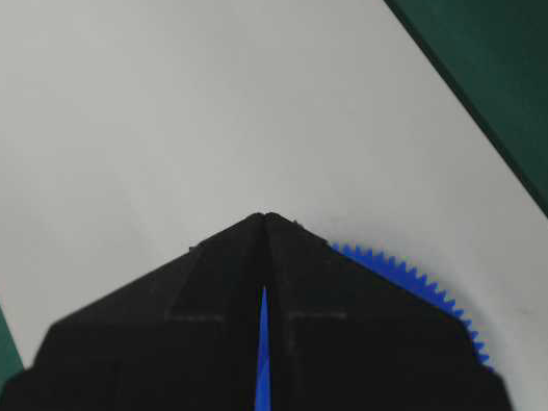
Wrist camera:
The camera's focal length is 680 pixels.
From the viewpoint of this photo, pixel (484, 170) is 30 cm away.
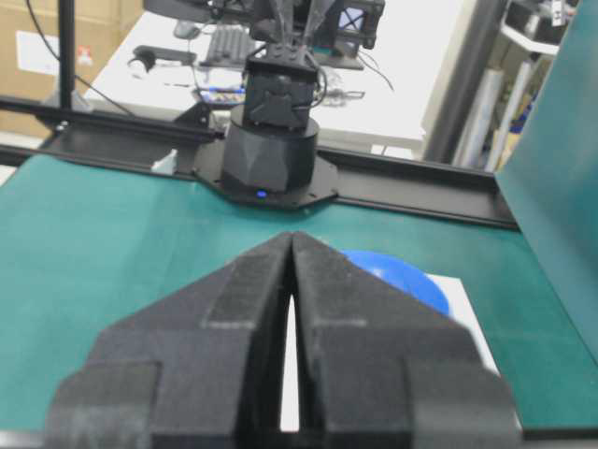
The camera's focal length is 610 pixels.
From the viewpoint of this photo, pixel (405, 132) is 109 cm away.
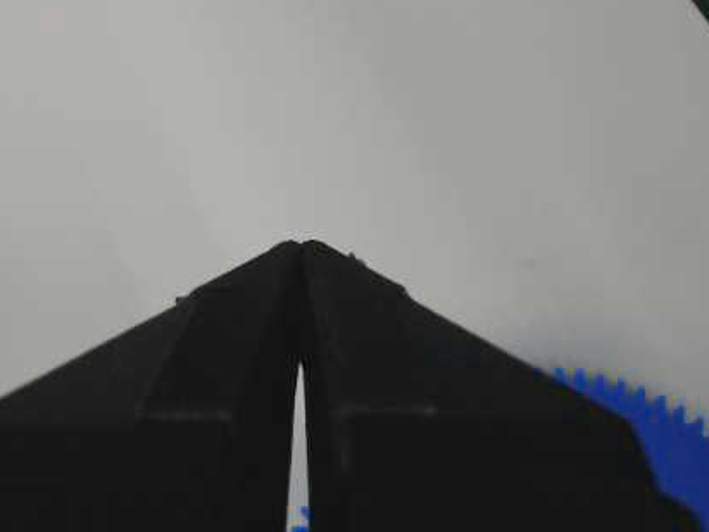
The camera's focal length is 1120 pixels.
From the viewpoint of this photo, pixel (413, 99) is 32 cm away.
